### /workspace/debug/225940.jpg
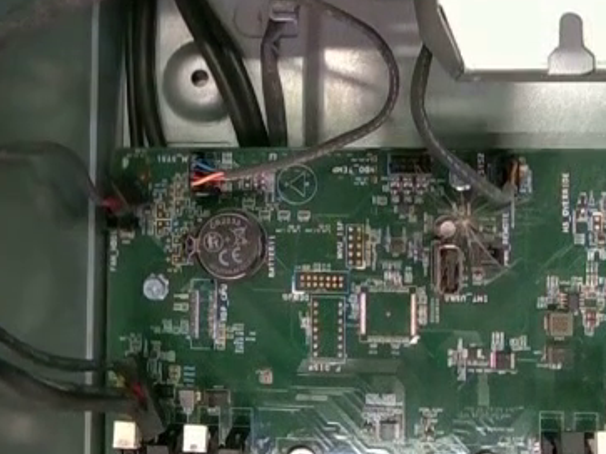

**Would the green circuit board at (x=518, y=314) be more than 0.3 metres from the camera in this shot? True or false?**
False.

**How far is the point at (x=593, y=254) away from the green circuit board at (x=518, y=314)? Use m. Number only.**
0.029

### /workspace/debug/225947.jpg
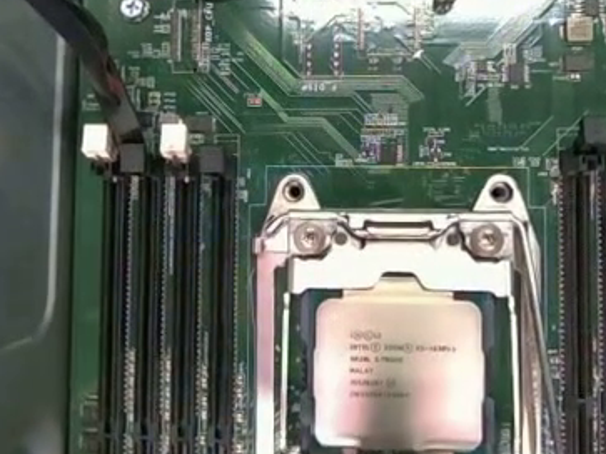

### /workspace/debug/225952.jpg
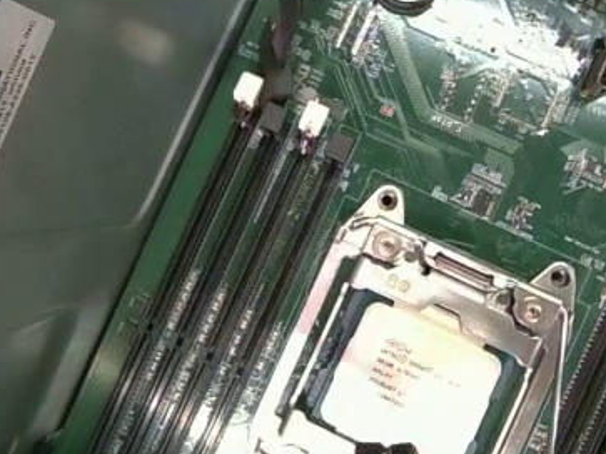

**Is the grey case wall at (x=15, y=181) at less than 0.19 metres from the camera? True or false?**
True.

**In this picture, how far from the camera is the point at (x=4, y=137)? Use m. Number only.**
0.108

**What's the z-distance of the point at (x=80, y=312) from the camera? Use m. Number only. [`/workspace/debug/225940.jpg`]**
0.201

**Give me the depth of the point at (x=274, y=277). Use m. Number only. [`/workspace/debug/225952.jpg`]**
0.203

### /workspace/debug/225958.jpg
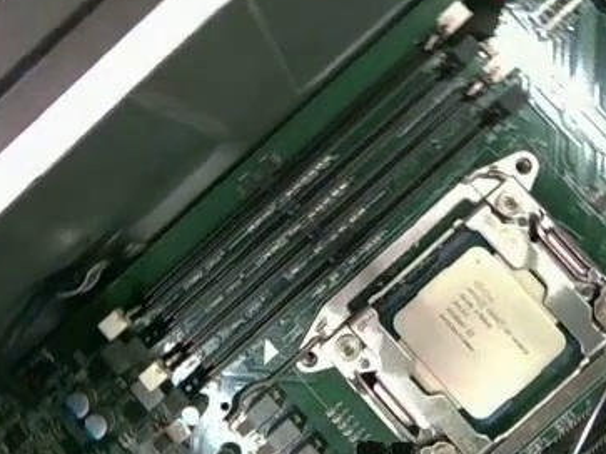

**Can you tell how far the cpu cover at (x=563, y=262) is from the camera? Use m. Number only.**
0.210

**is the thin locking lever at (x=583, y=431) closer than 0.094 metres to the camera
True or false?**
False.

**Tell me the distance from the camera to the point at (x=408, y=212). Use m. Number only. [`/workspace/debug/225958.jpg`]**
0.217

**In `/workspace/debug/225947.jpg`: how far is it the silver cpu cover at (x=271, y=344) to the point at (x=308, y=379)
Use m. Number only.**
0.013

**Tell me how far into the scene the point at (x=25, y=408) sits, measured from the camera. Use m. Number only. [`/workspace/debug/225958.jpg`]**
0.231

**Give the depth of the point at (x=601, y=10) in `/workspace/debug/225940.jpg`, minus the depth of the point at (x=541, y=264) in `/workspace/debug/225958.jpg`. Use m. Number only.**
-0.092

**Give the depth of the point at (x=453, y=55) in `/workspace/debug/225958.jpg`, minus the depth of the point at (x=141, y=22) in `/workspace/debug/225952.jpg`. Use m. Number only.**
0.063

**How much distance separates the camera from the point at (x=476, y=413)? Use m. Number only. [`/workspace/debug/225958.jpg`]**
0.211

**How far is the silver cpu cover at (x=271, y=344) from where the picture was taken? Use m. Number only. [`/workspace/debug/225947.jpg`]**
0.182

